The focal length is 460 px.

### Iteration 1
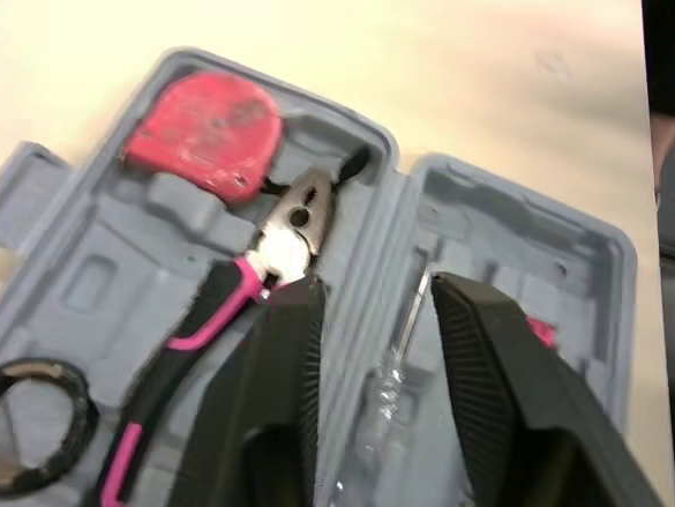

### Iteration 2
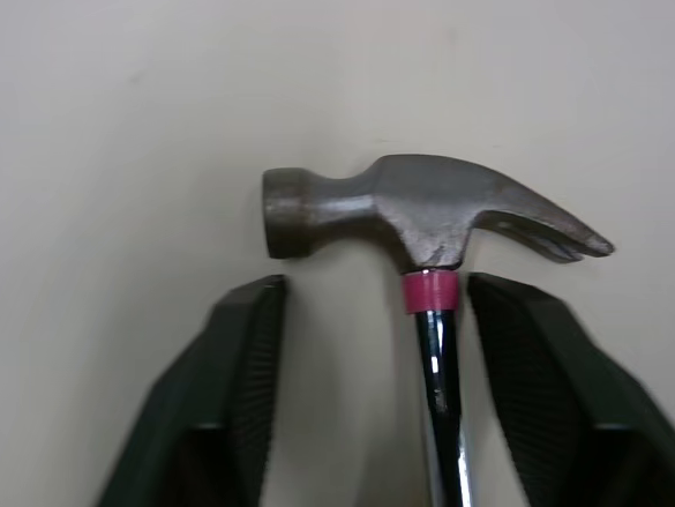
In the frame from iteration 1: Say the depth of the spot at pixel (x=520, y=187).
The depth is 0.218 metres.
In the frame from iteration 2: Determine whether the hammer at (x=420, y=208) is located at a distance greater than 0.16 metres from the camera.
no
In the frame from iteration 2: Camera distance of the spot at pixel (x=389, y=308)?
Approximately 0.107 metres.
